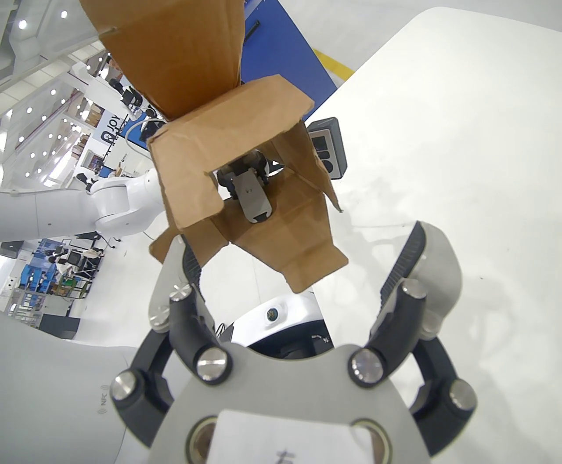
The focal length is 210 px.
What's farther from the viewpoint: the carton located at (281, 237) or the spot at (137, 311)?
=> The spot at (137, 311)
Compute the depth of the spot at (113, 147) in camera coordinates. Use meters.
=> 4.375 m
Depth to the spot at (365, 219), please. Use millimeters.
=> 388 mm
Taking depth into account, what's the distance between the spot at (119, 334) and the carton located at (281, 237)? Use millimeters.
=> 3556 mm
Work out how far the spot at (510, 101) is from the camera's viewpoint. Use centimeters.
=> 30.9 cm
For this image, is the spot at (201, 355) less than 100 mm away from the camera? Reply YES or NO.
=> YES
